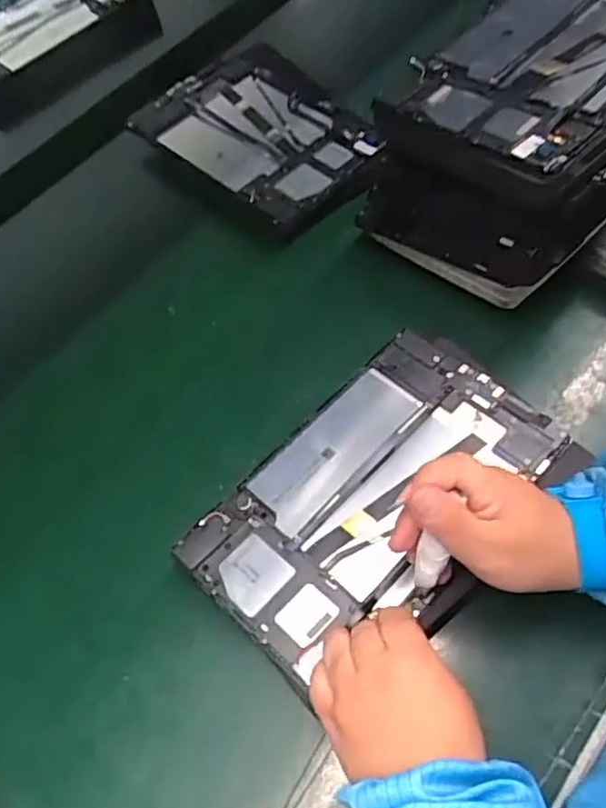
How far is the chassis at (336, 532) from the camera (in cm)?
44.8
